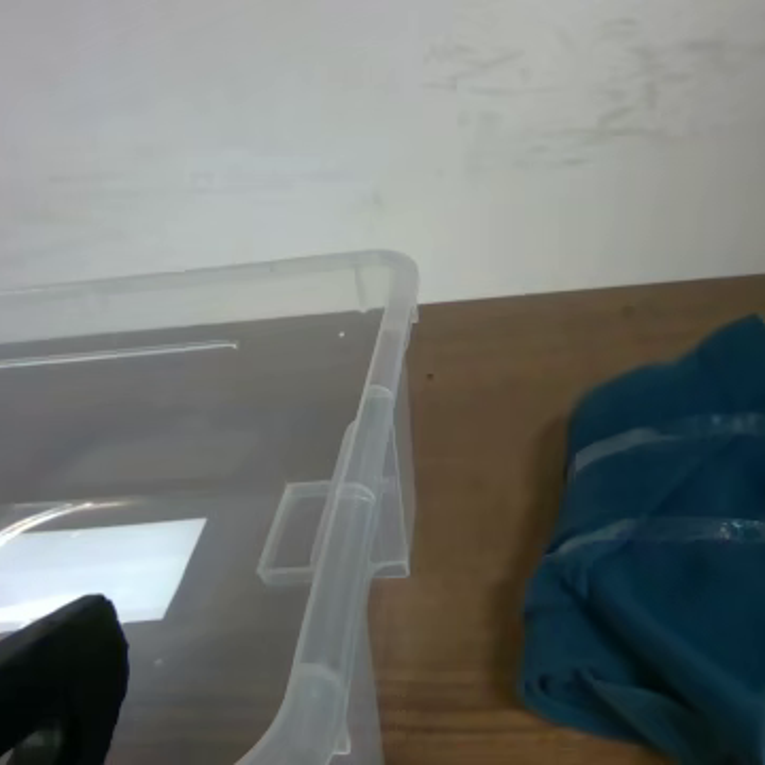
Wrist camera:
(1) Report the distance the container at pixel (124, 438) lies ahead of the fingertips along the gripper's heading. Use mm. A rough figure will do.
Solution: 268 mm.
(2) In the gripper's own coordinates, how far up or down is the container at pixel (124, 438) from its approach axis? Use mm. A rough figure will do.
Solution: Down 121 mm.
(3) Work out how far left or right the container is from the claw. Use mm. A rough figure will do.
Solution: Left 187 mm.
